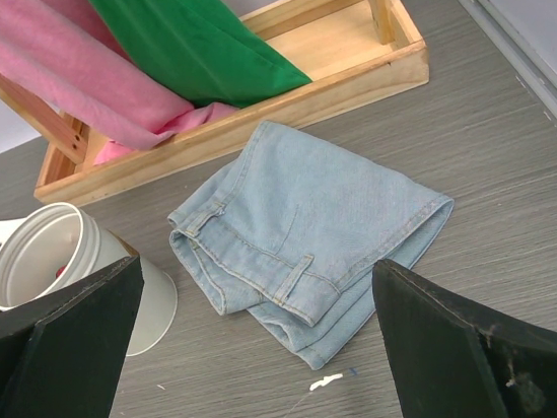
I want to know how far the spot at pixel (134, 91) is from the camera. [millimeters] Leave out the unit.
486
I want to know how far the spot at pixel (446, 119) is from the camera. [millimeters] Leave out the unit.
458
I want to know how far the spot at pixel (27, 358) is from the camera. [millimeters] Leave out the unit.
75
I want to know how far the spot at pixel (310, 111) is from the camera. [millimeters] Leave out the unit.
506
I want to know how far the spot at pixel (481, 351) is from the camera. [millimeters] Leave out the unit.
77
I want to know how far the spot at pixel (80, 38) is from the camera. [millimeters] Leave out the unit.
421
